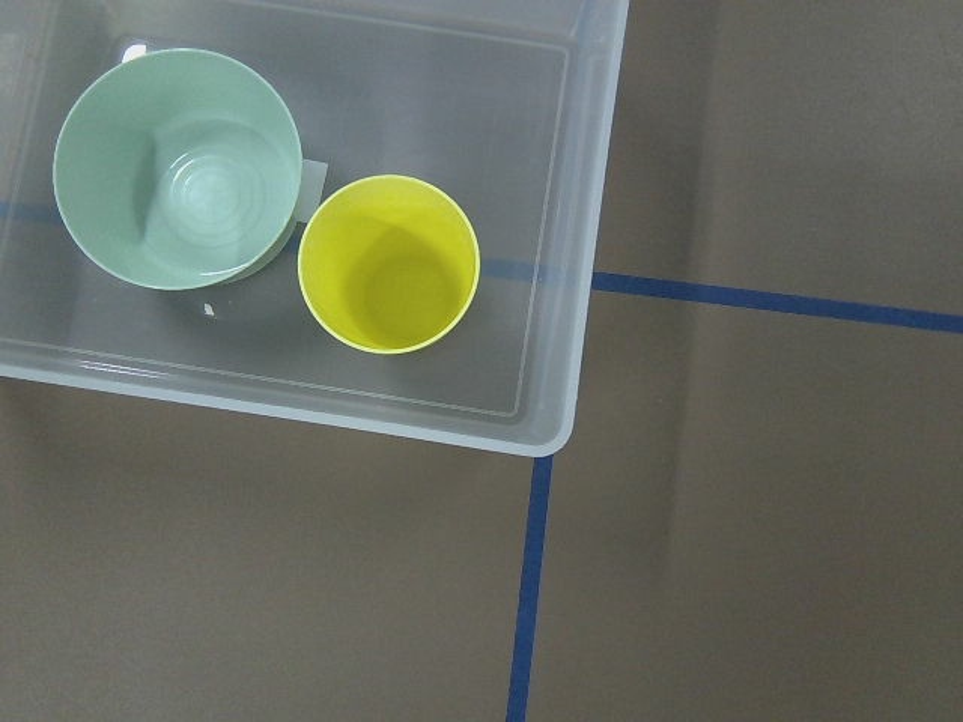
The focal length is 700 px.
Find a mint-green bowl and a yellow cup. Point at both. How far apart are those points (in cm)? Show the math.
Mint-green bowl: pixel (178, 166), depth ≈ 37.8 cm
Yellow cup: pixel (387, 262), depth ≈ 36.7 cm
Gap across the image ≈ 12.6 cm
Depth gap = 37.8 − 36.7 = 1.1 cm
Straight-line distance = √(gap across the image² + depth gap²) = √(12.6² + 1.1²) = 12.6 cm
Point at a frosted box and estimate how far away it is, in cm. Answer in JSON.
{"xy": [593, 227], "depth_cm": 28.0}
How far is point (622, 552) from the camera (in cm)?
36.3
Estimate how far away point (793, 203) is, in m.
0.38
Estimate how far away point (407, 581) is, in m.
0.36
